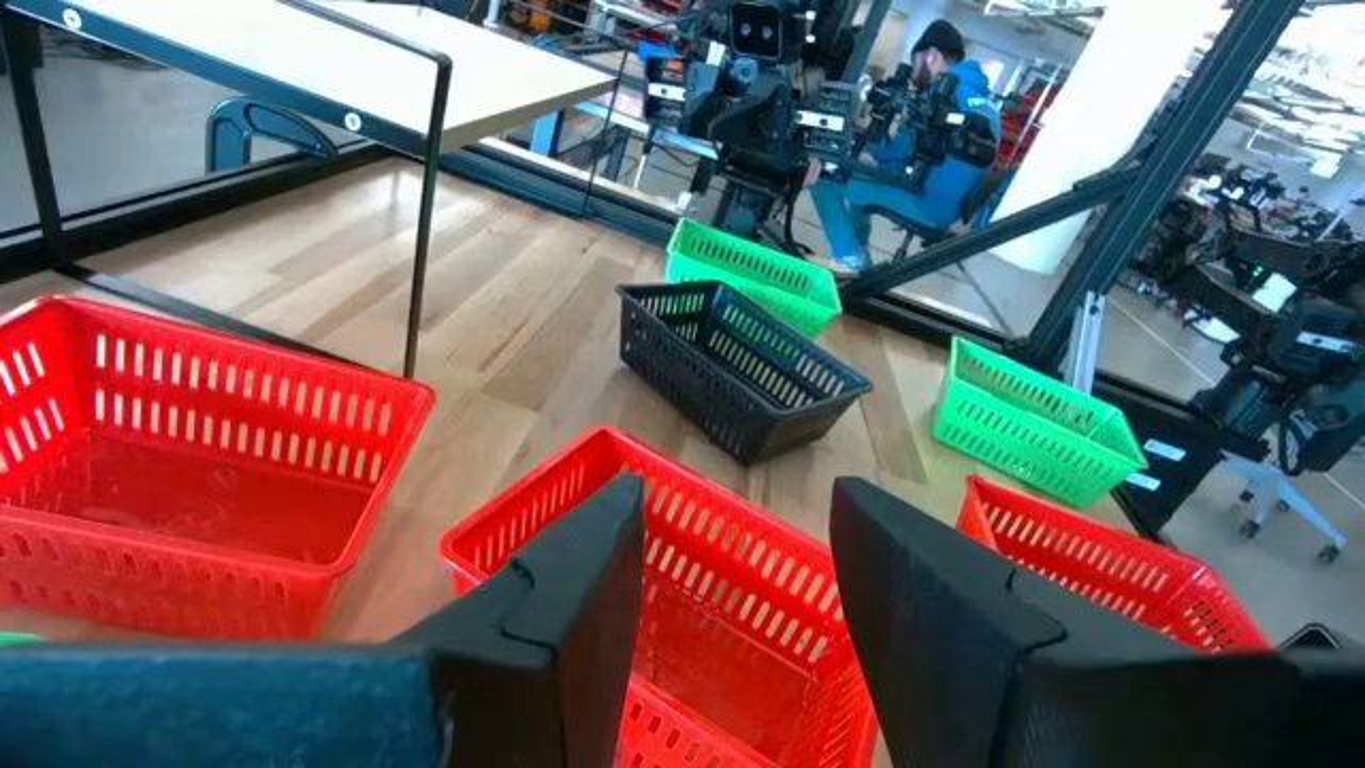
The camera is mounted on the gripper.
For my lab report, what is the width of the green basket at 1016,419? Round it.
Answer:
15 centimetres
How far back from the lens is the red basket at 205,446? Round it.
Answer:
30 centimetres
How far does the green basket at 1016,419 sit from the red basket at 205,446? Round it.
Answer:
52 centimetres
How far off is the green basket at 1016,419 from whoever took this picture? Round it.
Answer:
53 centimetres
